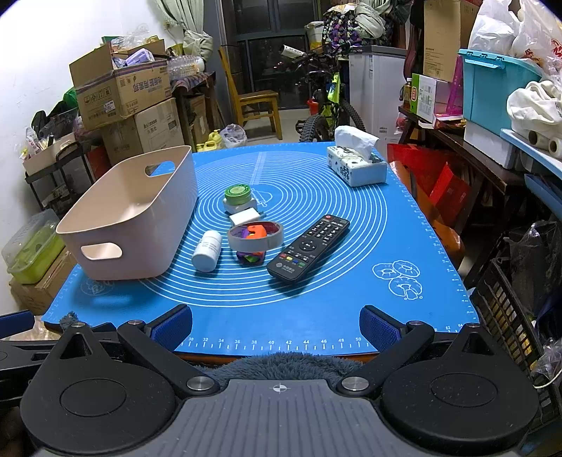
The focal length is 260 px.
Prompt: Looking at the white pill bottle seen at [207, 250], how wide is it? Answer in centimeters.
Response: 3.7 cm

Prompt: distance from the green-lidded jar seen at [238, 195] to the tissue box seen at [357, 163]? Answer in centimeters.
Response: 24.9 cm

Prompt: Of the two, the empty beige bin seen at [134, 218] and the tissue box seen at [357, 163], which is closest to the camera?
Response: the empty beige bin

Prompt: distance camera the blue mat seen at [351, 281]
Answer in centimeters.
Response: 33.7 cm

Prompt: What's farther from the viewpoint: the white adapter seen at [245, 216] or the black remote seen at [309, 248]?
Response: the white adapter

